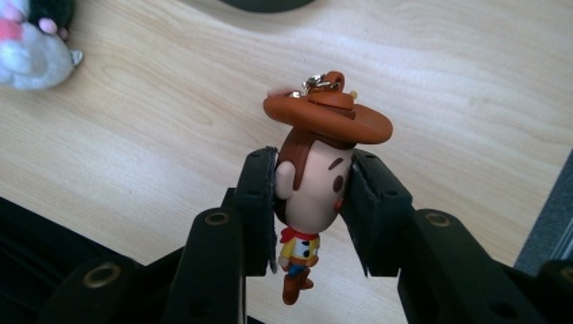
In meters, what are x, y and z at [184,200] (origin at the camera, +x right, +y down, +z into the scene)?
(-0.085, 0.032, 0.245)

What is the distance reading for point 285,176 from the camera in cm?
8.8

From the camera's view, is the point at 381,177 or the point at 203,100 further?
the point at 203,100

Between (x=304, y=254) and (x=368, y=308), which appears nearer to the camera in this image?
(x=304, y=254)

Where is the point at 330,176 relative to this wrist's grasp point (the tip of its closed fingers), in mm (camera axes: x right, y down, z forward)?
(5, -2, -24)

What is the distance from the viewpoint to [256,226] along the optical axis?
0.077 m

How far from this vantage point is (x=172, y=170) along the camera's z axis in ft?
0.805

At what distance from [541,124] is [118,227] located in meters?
0.359

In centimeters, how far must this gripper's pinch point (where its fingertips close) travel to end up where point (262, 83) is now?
15.0

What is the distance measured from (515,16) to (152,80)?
0.986 ft

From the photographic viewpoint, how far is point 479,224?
0.239 meters

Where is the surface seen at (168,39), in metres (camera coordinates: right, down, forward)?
(-0.098, -0.102, 0.244)

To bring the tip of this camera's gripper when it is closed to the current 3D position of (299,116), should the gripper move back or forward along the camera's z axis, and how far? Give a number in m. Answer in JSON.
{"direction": "back", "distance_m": 0.028}

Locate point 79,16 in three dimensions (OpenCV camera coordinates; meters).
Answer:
(-0.175, -0.123, 0.246)

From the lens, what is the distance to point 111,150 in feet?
0.811

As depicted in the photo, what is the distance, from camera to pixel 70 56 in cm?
23.8

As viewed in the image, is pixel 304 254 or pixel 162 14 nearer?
pixel 304 254

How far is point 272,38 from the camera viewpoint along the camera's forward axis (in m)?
0.241

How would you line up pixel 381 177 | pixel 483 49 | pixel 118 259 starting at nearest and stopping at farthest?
pixel 118 259 < pixel 381 177 < pixel 483 49

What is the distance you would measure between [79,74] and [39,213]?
12.4cm

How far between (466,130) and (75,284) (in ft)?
0.871

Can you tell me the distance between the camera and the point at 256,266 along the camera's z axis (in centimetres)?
8.0

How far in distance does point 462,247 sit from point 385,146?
18.5 cm

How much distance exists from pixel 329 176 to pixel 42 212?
10.93 inches

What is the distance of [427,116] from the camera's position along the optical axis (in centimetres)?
23.8

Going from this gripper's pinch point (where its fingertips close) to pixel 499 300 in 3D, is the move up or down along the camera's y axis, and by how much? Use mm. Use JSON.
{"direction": "down", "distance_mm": 17}

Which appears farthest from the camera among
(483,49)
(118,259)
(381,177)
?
(483,49)
